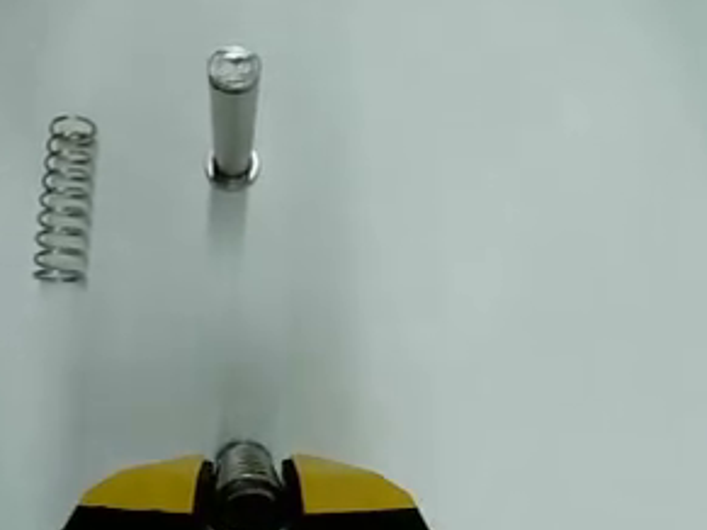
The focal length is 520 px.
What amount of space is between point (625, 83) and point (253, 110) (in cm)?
19.6

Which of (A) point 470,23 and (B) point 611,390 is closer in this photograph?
(B) point 611,390

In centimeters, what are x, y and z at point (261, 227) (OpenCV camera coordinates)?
(-2.9, -1.2, 15.8)

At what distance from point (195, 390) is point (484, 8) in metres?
0.195

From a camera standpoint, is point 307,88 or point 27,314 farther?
point 307,88

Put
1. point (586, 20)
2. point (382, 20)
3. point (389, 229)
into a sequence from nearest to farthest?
1. point (389, 229)
2. point (382, 20)
3. point (586, 20)

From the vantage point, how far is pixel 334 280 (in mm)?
160

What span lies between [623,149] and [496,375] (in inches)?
4.75

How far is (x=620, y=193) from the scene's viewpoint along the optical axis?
20.0cm

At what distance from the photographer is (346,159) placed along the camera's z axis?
6.73 inches

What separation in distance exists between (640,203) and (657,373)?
0.235 ft

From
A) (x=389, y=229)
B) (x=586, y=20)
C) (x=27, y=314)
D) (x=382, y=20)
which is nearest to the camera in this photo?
(x=27, y=314)

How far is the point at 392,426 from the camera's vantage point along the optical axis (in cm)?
15.5

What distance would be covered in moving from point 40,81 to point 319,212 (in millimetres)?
111

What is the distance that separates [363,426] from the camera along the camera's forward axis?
0.501 ft

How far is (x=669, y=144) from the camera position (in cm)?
21.8

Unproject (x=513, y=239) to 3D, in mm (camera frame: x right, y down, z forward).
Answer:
(58, -9, 180)

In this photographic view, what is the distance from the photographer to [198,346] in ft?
0.478

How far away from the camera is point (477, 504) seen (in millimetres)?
156

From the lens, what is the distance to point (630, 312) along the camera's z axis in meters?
0.188

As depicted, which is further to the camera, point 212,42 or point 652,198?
point 652,198

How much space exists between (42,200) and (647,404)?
239 millimetres

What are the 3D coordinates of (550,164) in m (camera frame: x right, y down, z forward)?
(0.080, -0.038, 0.193)
